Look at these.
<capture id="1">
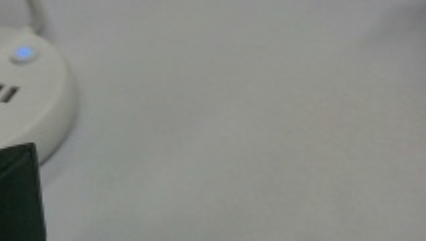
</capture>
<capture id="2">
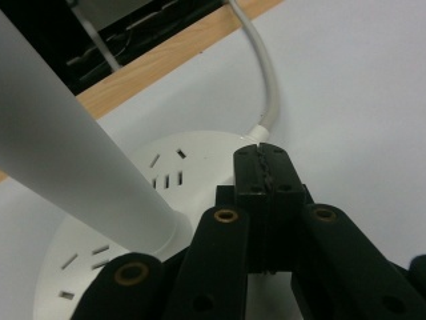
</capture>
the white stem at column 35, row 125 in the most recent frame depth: 2 inches
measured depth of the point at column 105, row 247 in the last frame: 5 inches
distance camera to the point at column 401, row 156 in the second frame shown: 5 inches
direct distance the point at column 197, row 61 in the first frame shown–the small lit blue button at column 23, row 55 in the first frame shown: 4 inches
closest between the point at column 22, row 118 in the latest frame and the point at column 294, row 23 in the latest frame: the point at column 22, row 118 in the latest frame
